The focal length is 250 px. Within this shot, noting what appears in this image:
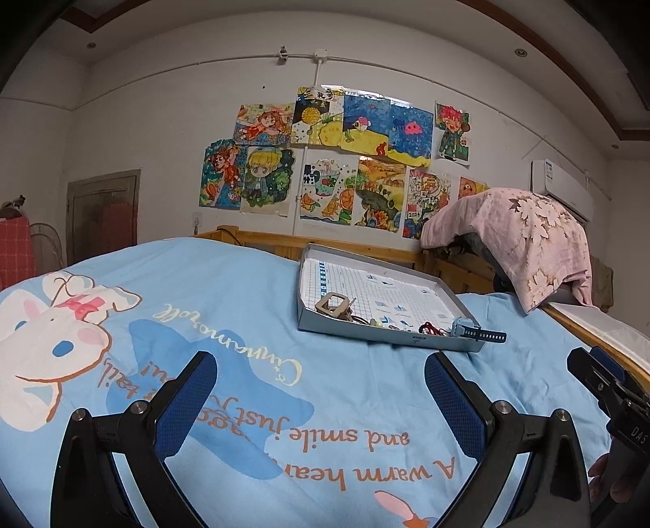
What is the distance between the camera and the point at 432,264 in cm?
117.8

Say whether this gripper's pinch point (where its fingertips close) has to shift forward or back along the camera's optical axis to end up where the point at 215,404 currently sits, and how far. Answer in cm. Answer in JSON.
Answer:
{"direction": "forward", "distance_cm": 5.3}

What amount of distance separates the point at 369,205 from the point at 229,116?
898 mm

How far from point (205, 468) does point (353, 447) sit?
127 millimetres

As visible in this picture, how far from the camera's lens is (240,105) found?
3.413 ft

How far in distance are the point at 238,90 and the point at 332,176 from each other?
74.5cm

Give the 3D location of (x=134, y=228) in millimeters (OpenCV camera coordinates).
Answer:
(-1160, -342, 1207)

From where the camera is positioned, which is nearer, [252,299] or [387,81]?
[252,299]

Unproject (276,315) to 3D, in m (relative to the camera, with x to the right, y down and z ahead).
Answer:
(-0.064, 0.047, 0.354)

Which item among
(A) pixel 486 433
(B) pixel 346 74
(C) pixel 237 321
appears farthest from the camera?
(B) pixel 346 74

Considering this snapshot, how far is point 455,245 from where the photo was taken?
95.8cm

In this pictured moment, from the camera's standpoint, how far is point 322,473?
6.36 inches

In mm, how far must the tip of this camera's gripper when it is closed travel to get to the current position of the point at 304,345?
202

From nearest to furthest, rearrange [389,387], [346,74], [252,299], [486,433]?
[486,433]
[389,387]
[252,299]
[346,74]

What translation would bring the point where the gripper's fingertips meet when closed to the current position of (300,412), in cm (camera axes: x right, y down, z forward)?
(-2.1, 9.5, 9.7)

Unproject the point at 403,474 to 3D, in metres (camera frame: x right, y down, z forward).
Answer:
(0.068, 0.158, 0.155)

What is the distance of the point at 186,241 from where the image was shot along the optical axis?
461mm

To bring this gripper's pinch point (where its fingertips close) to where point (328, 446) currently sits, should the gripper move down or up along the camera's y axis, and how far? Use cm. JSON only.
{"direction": "down", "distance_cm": 11.1}

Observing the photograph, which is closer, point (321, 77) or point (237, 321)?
point (237, 321)

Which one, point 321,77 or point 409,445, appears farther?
point 321,77

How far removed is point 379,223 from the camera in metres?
1.233

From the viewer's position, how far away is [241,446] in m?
0.151

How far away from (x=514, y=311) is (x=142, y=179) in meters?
1.815

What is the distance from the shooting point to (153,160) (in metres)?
1.096

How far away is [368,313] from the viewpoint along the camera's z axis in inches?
16.32

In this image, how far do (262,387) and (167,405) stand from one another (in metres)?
0.191

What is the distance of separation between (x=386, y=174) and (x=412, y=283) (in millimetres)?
809
